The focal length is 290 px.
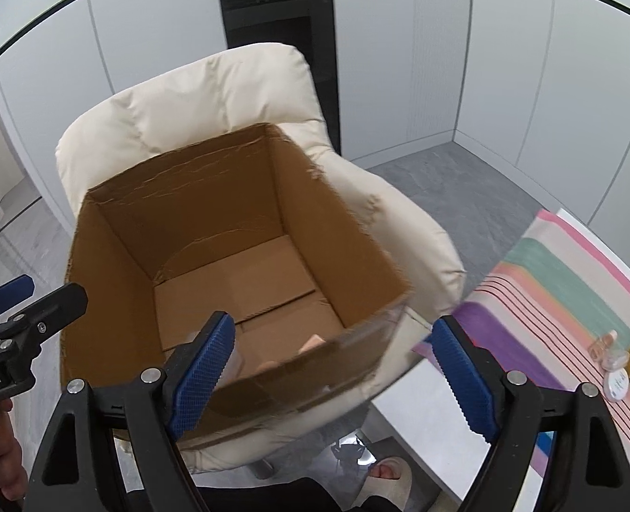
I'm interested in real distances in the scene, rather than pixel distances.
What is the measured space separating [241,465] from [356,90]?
117.1 cm

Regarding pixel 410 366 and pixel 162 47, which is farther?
pixel 162 47

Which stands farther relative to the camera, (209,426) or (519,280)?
(519,280)

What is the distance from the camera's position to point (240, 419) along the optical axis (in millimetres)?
235

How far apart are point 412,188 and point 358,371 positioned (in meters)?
1.081

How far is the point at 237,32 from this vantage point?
653mm

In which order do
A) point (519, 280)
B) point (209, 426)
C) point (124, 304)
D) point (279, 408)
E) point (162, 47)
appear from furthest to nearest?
point (162, 47) > point (519, 280) > point (124, 304) > point (279, 408) > point (209, 426)

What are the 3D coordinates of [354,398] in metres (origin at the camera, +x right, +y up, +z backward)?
(0.051, -0.193, -0.355)

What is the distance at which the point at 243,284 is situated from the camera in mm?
448

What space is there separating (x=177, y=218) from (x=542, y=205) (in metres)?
1.455

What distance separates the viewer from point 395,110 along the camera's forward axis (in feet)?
3.700

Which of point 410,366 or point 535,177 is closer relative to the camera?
point 410,366

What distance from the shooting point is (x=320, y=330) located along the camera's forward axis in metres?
0.389

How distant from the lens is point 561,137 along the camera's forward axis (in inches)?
31.65

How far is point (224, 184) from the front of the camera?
0.394m

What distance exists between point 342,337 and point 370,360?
10.9 cm

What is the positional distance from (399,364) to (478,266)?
0.735 metres

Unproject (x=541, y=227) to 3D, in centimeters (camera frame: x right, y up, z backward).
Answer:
(42.2, 4.7, -41.8)

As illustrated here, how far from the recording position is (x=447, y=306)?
0.352m

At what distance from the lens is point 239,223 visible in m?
0.457

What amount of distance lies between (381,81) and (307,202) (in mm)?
965

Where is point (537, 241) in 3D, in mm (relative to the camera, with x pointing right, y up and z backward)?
(388, 19, -397)

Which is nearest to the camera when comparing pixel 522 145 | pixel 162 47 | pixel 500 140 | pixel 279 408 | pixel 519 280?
pixel 279 408
